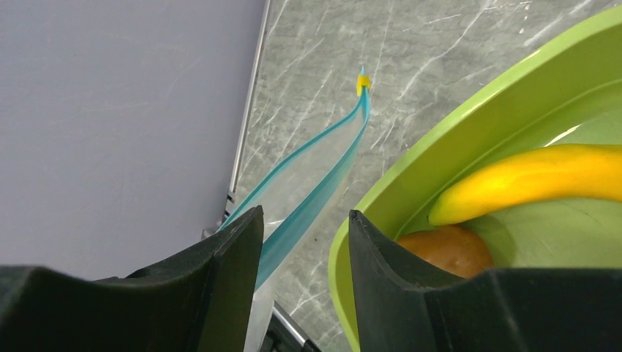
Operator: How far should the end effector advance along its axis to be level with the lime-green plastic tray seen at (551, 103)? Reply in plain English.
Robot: Projected onto the approach axis, the distance from the fingertips to the lime-green plastic tray comes to 0.076 m.
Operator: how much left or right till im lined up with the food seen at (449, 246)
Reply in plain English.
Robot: Compared with the fingertips, the food seen at (449, 246) sits off to the side by 0.100 m to the right.
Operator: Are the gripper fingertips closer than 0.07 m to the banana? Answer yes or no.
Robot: No.
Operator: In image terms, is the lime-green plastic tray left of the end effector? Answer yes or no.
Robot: No.
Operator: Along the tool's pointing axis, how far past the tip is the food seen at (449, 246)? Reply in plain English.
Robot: The forward distance from the fingertips along the approach axis to the food seen at (449, 246) is 0.025 m.
